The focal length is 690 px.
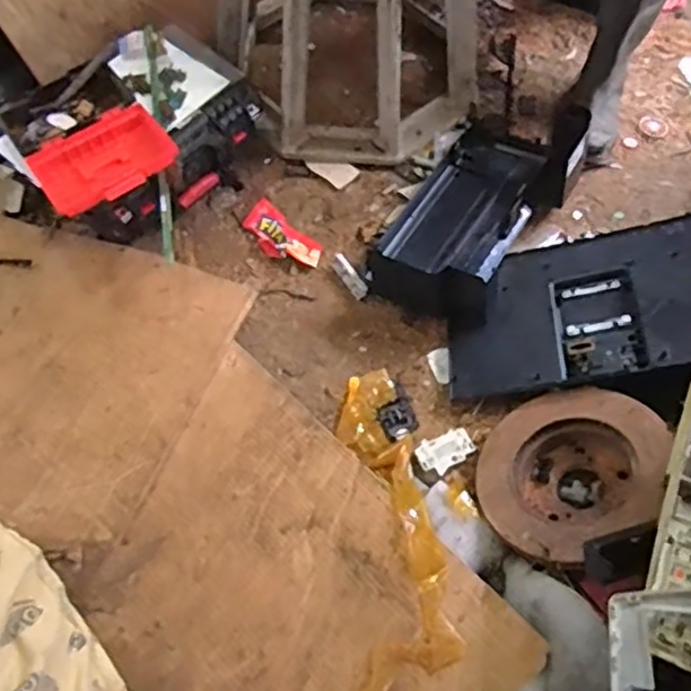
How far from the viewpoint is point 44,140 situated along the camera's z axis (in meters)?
1.038

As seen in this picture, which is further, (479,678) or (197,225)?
(197,225)

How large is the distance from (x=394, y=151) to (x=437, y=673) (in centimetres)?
84.3

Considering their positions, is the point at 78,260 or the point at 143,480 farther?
the point at 78,260

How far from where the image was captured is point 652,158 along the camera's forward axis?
1218 mm

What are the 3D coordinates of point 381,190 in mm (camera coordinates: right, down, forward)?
(63, -275, 1217)

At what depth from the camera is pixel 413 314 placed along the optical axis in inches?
43.17

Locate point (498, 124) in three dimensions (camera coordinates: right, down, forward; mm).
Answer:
(274, -395, 1229)

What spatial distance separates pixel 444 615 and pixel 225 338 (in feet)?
1.651

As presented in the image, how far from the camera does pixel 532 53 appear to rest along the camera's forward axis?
136.0cm

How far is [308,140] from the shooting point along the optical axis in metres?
1.226

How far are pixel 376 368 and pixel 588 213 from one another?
47.6cm

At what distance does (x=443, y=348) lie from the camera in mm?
1056

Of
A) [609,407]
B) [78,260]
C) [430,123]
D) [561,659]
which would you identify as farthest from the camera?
[430,123]

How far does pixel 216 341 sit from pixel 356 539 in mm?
367

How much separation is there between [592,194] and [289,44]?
0.569 m

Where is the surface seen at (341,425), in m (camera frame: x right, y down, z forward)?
(-0.006, 0.114, 0.985)

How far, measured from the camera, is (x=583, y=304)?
1.015 meters

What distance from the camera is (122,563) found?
87.8 centimetres

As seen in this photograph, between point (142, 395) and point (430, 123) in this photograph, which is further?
point (430, 123)

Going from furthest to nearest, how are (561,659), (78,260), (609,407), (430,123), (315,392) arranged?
(430,123) > (78,260) > (315,392) > (609,407) > (561,659)

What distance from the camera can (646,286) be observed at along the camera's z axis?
0.976 meters

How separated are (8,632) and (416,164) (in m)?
0.991
